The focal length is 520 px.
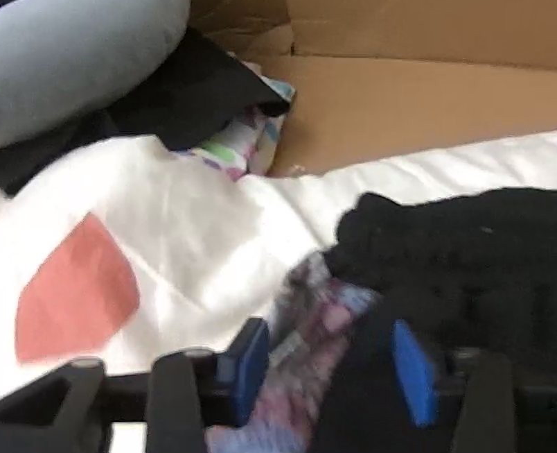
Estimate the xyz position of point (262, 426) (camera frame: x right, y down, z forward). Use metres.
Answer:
(-0.007, 0.073, 0.179)

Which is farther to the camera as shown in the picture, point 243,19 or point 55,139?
point 243,19

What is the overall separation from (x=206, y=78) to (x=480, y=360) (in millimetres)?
272

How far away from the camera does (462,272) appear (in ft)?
0.64

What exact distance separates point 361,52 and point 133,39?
19.7 cm

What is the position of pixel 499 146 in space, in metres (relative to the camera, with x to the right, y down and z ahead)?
(0.124, -0.046, 0.271)

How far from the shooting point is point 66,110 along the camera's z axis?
0.26 m

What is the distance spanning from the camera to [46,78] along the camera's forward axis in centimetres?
24.6

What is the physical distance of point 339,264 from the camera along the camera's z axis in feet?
0.72

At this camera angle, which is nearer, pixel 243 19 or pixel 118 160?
pixel 118 160

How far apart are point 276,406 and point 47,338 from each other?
0.11 metres

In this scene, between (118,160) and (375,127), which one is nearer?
(118,160)

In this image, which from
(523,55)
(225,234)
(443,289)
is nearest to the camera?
(443,289)

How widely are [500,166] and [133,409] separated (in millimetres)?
227

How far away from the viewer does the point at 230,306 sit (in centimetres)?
23.8

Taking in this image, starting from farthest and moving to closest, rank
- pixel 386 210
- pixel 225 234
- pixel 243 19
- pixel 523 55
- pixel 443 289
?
pixel 243 19, pixel 523 55, pixel 225 234, pixel 386 210, pixel 443 289

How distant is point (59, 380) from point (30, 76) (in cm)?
20.4

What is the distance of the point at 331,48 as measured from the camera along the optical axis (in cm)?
40.5

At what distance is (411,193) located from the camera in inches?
10.41

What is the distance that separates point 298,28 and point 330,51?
0.03 m

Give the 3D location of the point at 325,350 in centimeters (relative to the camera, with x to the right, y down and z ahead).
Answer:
(1.8, 4.8, 19.7)

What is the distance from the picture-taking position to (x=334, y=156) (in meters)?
0.34

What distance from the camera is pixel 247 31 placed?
16.72 inches
